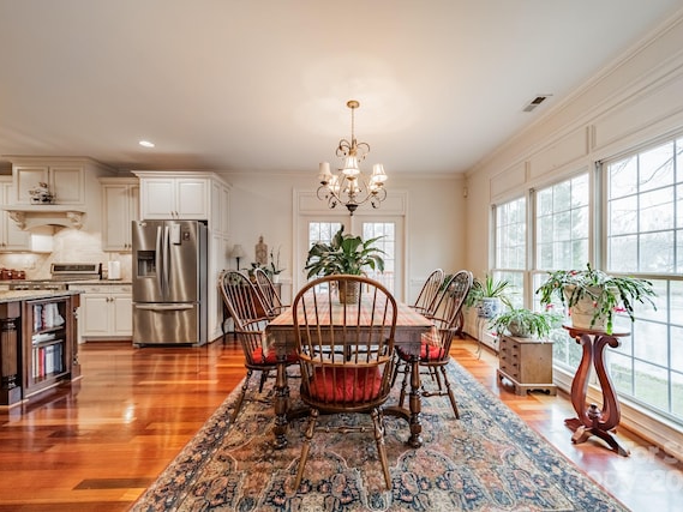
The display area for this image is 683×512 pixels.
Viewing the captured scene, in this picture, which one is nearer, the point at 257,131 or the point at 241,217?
the point at 257,131

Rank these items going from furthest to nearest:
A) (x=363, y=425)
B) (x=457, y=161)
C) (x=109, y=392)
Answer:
(x=457, y=161) → (x=109, y=392) → (x=363, y=425)

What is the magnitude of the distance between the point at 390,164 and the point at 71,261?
16.2ft

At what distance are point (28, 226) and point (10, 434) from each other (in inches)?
151

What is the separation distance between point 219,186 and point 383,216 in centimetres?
254

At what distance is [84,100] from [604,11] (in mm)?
3963

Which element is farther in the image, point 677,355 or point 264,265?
point 264,265

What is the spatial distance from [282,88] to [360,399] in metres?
2.42

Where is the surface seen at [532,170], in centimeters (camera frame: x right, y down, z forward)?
(200, -89, 330)

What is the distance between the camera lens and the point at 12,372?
2700 millimetres

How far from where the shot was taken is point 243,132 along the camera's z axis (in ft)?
12.1

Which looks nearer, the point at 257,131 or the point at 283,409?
the point at 283,409

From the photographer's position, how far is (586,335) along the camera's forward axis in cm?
194

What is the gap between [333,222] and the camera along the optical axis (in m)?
5.28

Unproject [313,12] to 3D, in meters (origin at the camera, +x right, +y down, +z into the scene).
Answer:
(-0.15, -1.38, 1.86)

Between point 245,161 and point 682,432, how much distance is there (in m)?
5.06

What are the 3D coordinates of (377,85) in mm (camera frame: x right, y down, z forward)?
(295, -1362, 2586)

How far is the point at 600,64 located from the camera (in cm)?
221

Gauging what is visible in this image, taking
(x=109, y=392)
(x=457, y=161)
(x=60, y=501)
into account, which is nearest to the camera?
(x=60, y=501)

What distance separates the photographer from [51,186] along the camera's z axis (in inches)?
186

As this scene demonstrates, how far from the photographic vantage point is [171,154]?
4509mm

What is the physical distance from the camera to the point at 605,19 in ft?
5.95

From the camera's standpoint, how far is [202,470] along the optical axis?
1.76 meters
